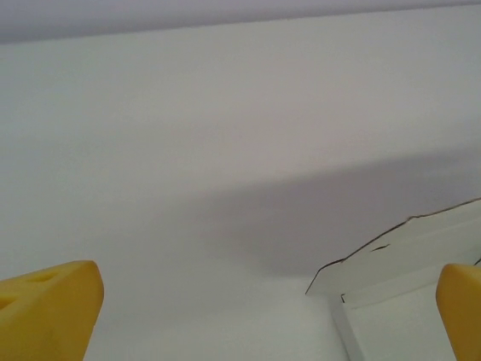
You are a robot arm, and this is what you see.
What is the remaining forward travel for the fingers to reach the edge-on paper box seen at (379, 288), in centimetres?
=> Approx. 15.0 cm.
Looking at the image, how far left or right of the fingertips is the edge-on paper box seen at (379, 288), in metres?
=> Something like 0.095 m right.
